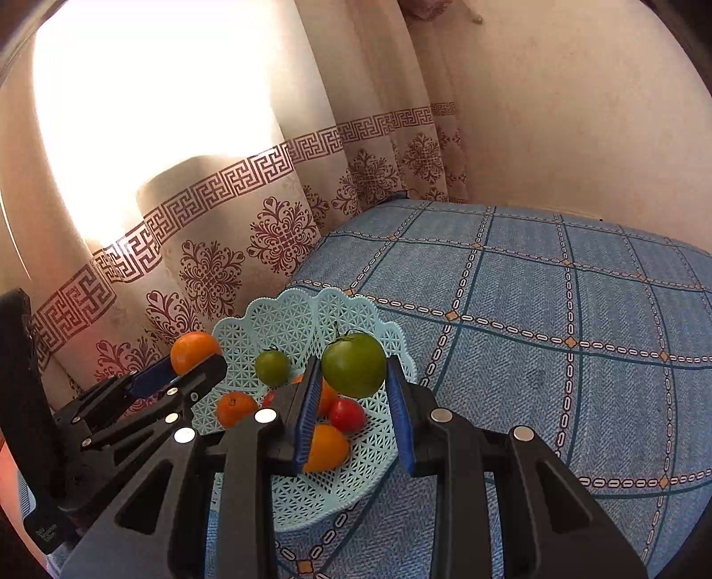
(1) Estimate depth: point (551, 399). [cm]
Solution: Roughly 17 centimeters.
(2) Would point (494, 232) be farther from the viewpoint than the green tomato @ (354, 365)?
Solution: yes
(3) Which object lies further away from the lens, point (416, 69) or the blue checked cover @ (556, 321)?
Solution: The more distant is point (416, 69).
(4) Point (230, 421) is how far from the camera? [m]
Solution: That's 0.20 meters.
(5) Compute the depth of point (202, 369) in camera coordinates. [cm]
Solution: Around 15 centimeters.
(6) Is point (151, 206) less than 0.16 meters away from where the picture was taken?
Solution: no
